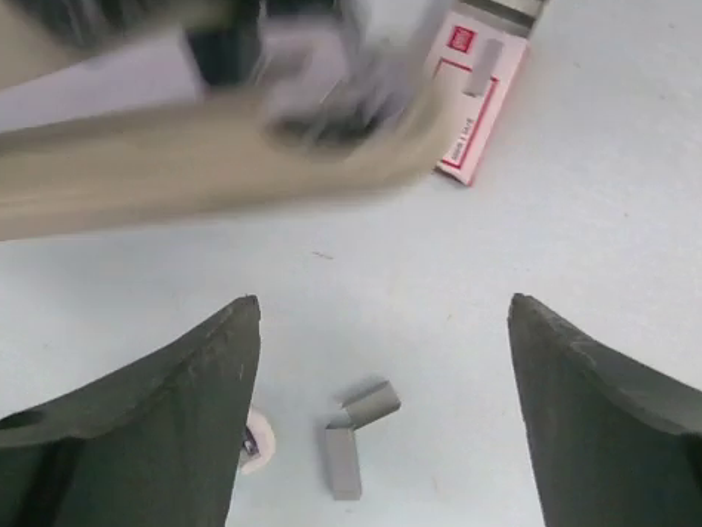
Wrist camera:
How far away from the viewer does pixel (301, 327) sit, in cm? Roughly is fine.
29
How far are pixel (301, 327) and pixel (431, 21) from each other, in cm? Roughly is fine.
16
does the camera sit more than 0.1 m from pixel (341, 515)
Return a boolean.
True
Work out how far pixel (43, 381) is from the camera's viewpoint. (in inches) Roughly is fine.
13
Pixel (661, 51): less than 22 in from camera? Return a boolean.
True
